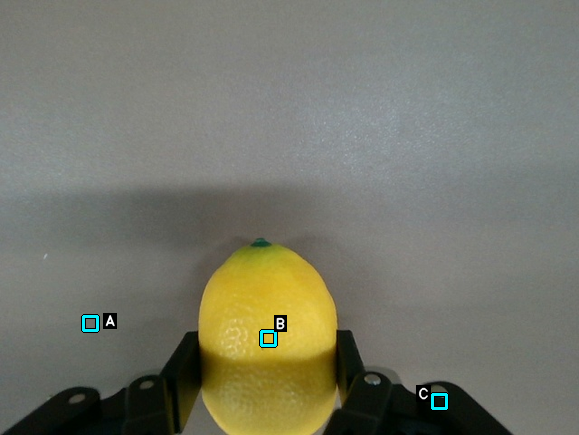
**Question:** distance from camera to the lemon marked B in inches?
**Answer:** about 5.2 in

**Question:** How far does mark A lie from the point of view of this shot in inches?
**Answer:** about 7.4 in

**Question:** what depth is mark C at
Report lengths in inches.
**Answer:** about 4.0 in

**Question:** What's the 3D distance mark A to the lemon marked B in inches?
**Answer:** about 4.5 in

